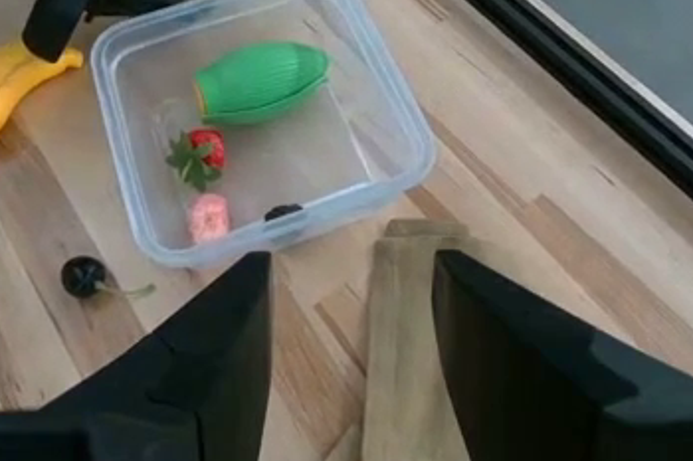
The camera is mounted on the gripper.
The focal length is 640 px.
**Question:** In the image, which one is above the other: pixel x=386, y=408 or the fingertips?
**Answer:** In the image, the fingertips are above pixel x=386, y=408.

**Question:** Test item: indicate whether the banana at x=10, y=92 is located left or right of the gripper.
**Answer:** Left, as far as I can tell.

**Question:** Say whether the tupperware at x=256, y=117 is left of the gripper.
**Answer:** yep

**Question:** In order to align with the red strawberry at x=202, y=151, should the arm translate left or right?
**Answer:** Left, I think.

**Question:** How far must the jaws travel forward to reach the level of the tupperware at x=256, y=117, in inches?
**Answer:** Approximately 11.9 inches.

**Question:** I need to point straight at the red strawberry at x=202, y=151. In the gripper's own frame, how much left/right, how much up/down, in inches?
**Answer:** You'd move 2.8 inches left and 2.9 inches down.

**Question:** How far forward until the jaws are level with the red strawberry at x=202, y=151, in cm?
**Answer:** Looks like 27.8 centimeters.

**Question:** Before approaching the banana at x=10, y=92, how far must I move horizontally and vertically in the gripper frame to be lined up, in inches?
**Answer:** The gripper should go 8.3 inches left and 2.0 inches down.

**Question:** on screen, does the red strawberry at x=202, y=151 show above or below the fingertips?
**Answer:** In the shot, the red strawberry at x=202, y=151 is above the fingertips.

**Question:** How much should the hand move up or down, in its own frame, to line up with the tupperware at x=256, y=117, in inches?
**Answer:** Go 2.4 inches down.

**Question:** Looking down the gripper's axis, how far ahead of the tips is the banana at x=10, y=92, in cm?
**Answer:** 33.7 centimeters forward.

